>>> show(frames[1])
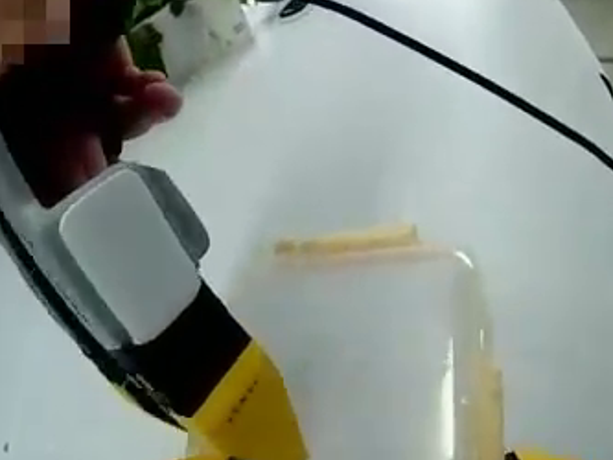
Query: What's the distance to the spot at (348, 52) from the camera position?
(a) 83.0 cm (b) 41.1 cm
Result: b
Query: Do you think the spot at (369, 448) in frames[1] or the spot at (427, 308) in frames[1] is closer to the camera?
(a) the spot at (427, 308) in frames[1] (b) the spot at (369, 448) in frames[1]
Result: b
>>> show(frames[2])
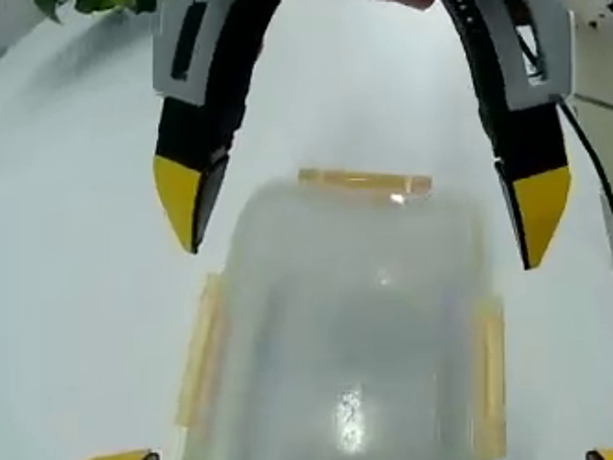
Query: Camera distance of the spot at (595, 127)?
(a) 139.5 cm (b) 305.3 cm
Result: a
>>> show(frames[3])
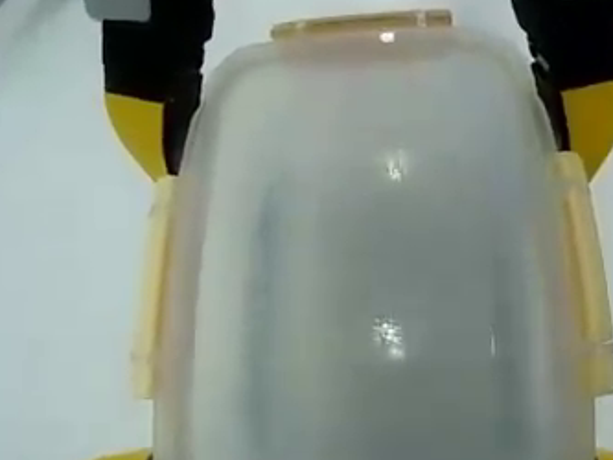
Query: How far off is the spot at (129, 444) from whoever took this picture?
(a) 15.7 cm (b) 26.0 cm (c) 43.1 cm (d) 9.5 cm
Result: a
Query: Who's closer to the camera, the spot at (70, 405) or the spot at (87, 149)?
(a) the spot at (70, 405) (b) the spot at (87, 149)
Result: a
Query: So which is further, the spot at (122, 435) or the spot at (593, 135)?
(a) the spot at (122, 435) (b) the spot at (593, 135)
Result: a
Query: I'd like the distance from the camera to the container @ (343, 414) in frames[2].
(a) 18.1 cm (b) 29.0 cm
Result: a
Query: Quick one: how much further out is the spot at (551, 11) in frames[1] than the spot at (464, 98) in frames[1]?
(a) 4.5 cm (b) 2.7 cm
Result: a
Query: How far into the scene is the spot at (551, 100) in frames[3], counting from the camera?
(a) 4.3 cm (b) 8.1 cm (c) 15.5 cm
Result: b
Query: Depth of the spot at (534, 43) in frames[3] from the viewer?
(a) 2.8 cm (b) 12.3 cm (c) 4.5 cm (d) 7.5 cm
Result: d
